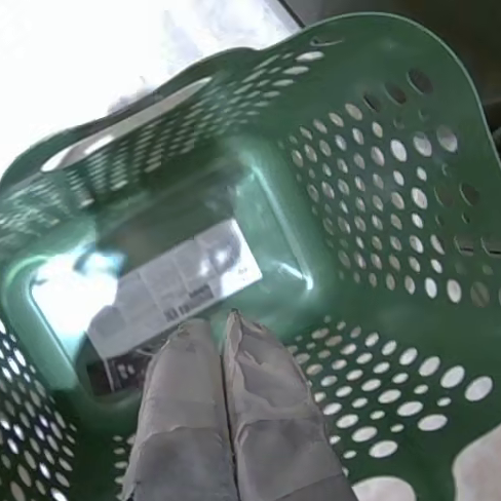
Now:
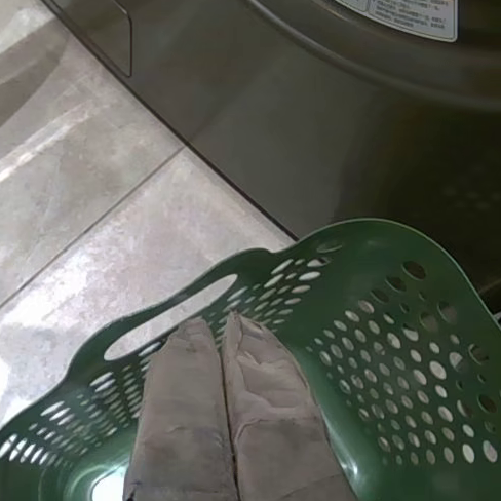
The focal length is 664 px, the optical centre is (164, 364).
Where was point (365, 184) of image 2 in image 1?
out of view
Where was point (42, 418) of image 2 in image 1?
out of view
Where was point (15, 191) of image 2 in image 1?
out of view
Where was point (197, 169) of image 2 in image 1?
out of view
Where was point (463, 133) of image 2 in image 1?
out of view
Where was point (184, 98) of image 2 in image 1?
out of view
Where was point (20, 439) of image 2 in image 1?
out of view
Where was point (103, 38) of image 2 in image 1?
out of view
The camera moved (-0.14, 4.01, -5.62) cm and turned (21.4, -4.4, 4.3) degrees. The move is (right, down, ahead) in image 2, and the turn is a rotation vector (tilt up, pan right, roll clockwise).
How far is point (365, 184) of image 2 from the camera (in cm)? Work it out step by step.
Match in image 1: out of view, so can't triangulate
Depth by eye ≈ 54.5 cm
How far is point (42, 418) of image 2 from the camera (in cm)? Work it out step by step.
Match in image 1: out of view, so can't triangulate
Depth by eye ≈ 46.1 cm
